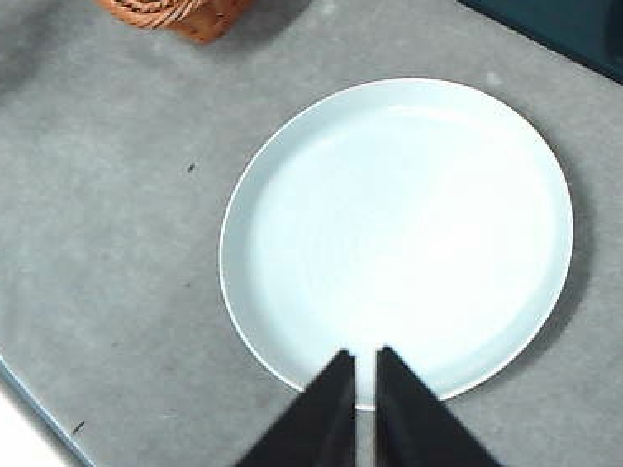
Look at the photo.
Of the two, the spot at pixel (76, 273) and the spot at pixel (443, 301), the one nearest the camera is the spot at pixel (443, 301).
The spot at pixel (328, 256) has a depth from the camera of 16 inches.
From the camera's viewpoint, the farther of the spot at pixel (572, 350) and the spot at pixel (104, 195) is the spot at pixel (104, 195).
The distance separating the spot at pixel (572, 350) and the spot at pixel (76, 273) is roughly 11 inches.
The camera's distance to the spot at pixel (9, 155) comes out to 20 inches.
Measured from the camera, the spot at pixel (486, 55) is 17 inches away.
